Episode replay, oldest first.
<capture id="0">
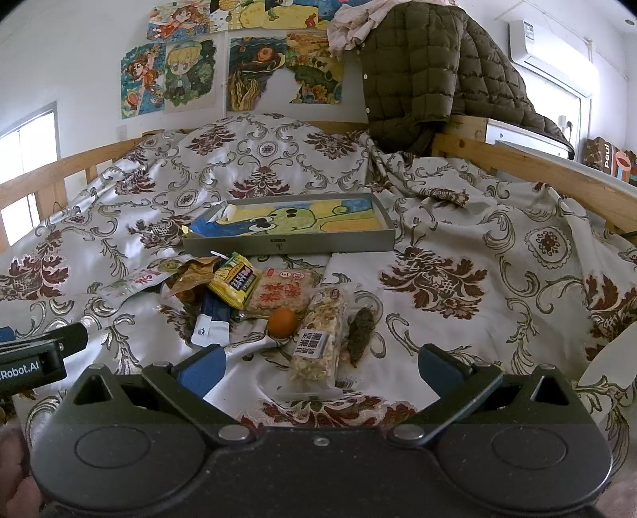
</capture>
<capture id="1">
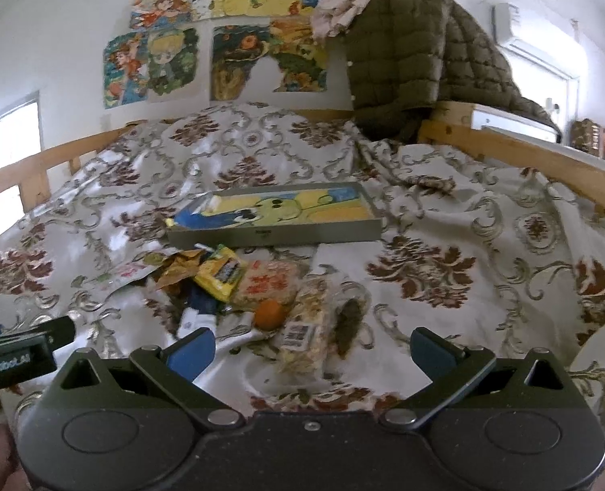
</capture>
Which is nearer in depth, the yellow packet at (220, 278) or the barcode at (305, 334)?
barcode
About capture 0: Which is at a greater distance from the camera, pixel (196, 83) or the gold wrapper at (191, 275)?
pixel (196, 83)
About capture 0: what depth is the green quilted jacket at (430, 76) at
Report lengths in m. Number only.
0.712
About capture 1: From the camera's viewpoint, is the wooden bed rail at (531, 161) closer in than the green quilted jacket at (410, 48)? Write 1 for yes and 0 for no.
1
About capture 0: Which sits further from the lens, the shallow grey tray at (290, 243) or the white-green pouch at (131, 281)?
shallow grey tray
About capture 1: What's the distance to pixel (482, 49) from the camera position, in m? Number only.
0.754
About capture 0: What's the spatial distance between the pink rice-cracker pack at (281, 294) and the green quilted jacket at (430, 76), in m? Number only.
0.809
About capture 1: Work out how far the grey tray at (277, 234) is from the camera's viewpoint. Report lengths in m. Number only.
0.462
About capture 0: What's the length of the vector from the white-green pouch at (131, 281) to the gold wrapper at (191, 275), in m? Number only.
0.102
